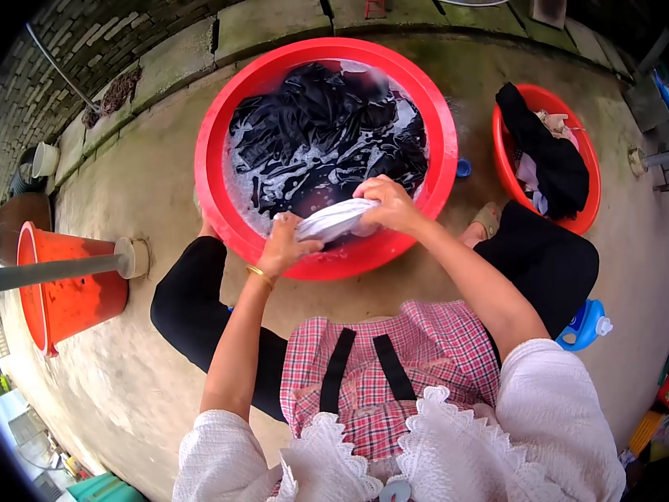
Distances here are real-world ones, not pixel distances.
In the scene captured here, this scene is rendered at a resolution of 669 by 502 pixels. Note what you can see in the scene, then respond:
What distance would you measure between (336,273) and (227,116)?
560 millimetres

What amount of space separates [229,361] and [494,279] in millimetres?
382

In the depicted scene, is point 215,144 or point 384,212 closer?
point 384,212

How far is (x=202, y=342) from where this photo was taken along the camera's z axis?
391 millimetres

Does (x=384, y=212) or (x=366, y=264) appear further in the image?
(x=366, y=264)

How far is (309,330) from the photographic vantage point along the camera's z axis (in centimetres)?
47.3

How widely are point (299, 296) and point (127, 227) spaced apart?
0.85 meters

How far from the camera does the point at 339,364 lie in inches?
17.80

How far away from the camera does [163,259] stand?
0.83m

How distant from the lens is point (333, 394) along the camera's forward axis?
37.5cm

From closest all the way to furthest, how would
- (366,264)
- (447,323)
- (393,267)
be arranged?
(447,323) < (366,264) < (393,267)

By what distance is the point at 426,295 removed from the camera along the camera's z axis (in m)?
0.72

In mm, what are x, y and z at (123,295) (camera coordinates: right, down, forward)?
(-948, 198, 855)

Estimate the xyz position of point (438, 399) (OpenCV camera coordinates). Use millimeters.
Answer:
(106, 156, 221)

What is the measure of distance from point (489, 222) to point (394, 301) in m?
0.39

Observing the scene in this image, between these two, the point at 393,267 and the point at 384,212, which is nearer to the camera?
the point at 384,212

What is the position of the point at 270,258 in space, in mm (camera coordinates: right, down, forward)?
(-101, 12, 401)

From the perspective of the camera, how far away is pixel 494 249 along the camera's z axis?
54.3 cm

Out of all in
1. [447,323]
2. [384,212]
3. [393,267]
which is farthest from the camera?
[393,267]

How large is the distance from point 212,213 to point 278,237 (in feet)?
1.01

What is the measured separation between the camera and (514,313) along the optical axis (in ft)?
0.87

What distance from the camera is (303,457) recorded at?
0.653 ft

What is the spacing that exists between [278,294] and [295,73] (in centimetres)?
71.3
